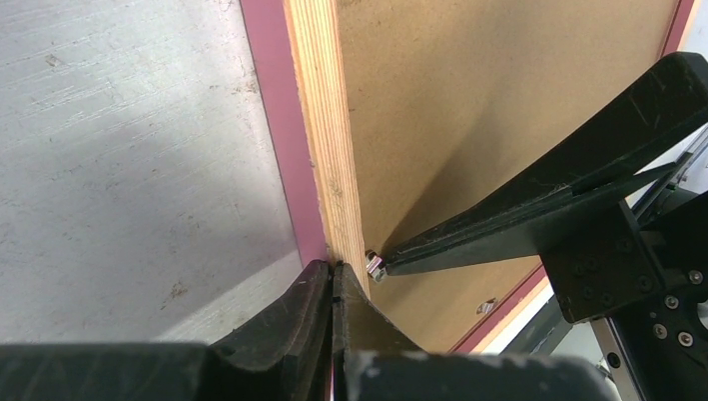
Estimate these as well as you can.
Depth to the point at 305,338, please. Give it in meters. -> 0.08 m
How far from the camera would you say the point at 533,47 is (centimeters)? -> 20 cm
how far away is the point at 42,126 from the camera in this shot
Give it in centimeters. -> 9 cm
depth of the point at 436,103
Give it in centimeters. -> 17 cm
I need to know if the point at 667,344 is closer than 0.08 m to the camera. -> no
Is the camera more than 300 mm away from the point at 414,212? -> no
